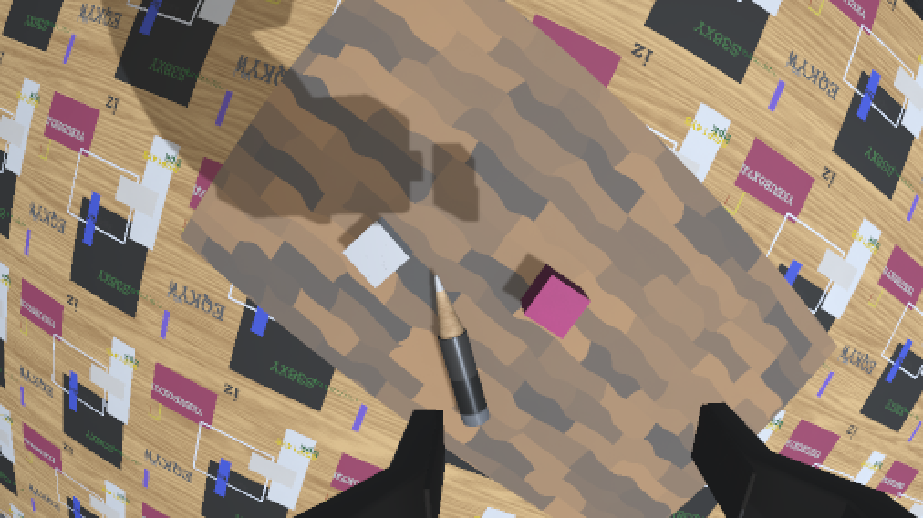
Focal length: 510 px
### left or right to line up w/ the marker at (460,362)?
left

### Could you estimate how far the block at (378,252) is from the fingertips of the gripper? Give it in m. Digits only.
0.17

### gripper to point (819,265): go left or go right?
right

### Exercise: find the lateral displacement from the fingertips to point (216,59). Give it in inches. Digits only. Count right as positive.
-7

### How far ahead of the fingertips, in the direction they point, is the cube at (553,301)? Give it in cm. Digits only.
14

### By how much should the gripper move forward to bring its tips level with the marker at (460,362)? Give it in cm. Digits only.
15

